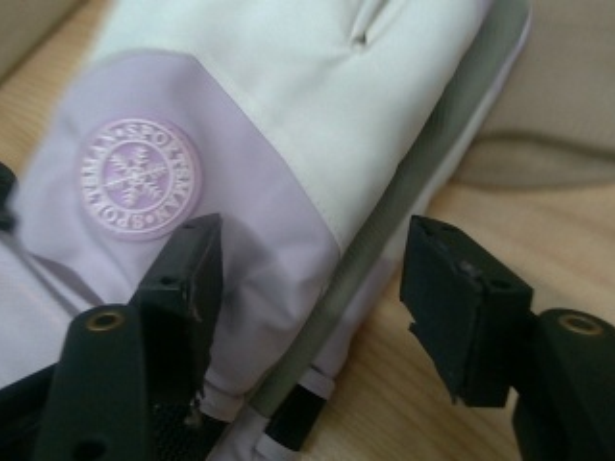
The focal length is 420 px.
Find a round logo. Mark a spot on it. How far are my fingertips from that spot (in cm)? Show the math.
Where the fingertips would meet: pixel (305, 254), depth ≈ 11.2 cm
Round logo: pixel (137, 177), depth ≈ 11.0 cm
Ahead = object depth − fingertip depth = 11.0 − 11.2 = -0.2 cm
Right of the fingertips ≈ -4.4 cm
Down from the fingertips ≈ -2.0 cm
Total distance = √(ahead² + right² + down²) = √((-0.2)² + (-4.4)² + (-2.0)²) = 4.8 cm
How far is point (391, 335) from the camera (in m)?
0.130
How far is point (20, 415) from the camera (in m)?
0.061
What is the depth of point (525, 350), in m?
0.069
